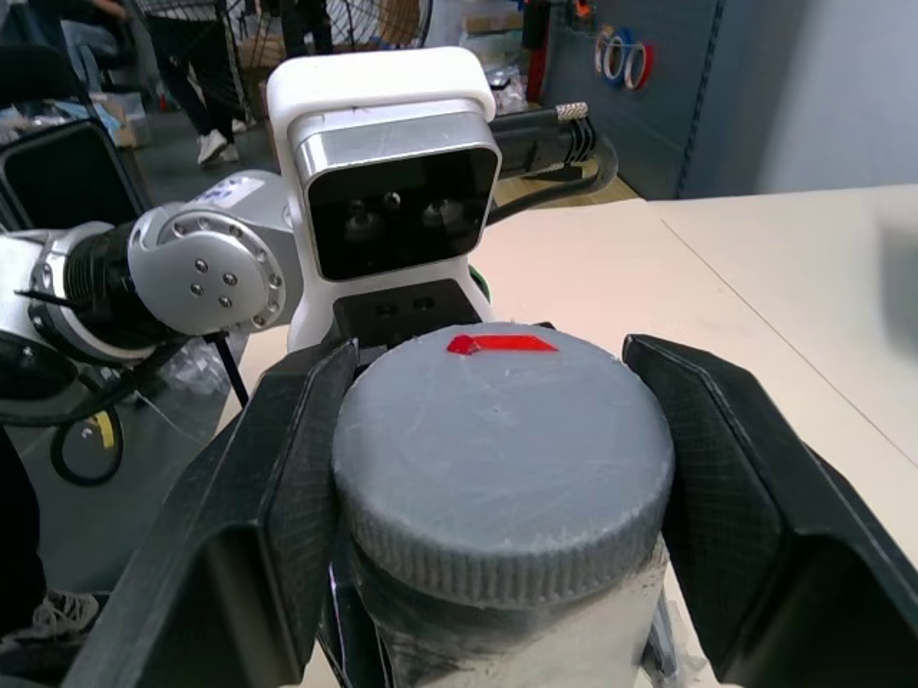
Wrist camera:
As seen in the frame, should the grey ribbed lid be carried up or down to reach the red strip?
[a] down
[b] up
b

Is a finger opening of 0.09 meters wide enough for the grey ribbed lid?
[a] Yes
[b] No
a

